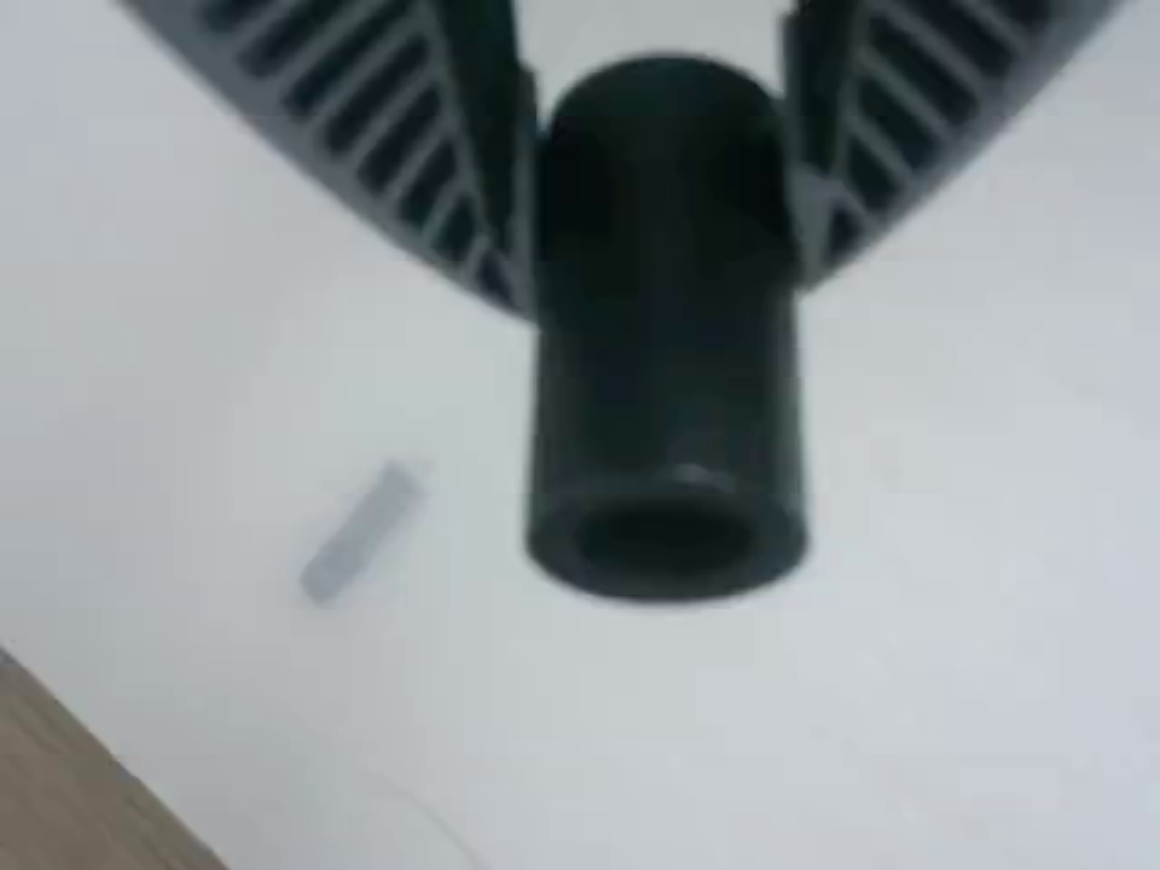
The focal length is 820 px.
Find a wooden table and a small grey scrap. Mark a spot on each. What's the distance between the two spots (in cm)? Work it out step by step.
Wooden table: at (55, 782), depth ~ 25.6 cm
Small grey scrap: at (357, 530), depth ~ 25.7 cm
Offset in the image plane ~ 12.3 cm
Depth offset = 25.7 - 25.6 = 0.1 cm
Straight-line distance = sqrt(offset in the image plane**2 + depth offset**2) = sqrt(12.3**2 + 0.1**2) = 12.3 cm
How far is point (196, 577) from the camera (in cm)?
25.3
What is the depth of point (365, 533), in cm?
25.8
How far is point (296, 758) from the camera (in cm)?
26.4
